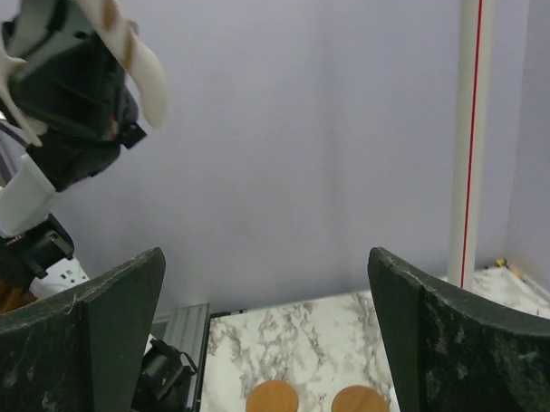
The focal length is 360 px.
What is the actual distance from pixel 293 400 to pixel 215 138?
503mm

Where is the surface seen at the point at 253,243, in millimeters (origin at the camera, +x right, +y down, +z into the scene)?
(-49, 85, 811)

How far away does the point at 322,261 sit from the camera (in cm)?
84.3

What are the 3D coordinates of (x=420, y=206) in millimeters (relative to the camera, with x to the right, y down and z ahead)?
(332, 2, 804)

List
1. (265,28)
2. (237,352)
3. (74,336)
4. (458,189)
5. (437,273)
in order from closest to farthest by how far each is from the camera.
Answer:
1. (74,336)
2. (458,189)
3. (265,28)
4. (237,352)
5. (437,273)

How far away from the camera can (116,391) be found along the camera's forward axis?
0.11 m

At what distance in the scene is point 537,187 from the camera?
28.73 inches

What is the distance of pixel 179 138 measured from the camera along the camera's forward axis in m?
0.70

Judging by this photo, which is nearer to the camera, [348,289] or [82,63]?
[82,63]

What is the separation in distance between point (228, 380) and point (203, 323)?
0.18m

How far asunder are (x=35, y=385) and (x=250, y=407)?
0.61m

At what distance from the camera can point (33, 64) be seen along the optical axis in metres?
0.20

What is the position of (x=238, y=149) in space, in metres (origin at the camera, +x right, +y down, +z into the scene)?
(-0.073, -0.114, 0.723)

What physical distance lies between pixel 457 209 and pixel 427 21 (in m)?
0.48

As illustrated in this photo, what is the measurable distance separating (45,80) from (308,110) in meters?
0.55

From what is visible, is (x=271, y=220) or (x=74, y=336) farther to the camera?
(x=271, y=220)

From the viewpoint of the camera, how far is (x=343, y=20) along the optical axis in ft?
2.10

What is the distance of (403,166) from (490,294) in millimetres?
337

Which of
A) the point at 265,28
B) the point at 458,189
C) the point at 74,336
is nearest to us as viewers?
the point at 74,336

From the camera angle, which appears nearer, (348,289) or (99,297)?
(99,297)

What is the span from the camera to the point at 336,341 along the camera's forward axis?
2.315 ft

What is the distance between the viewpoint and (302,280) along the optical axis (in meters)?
0.86

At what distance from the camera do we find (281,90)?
68.2 centimetres
